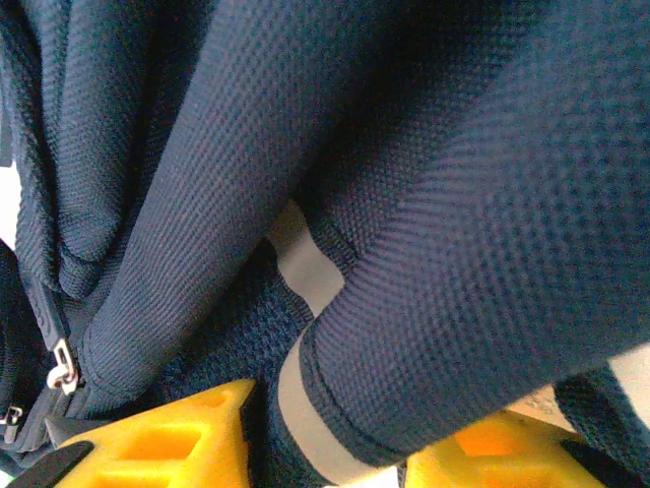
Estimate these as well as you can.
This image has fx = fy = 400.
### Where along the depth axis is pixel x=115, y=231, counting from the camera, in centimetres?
It's 9.0 cm away.

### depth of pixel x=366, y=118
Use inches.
Somewhere near 2.5 in.

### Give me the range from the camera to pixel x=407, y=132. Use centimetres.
The depth is 6.0 cm.

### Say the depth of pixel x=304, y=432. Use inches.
Its depth is about 2.4 in.

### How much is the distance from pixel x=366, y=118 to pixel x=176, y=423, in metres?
I get 0.062 m.

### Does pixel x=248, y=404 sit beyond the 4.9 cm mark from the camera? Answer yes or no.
yes

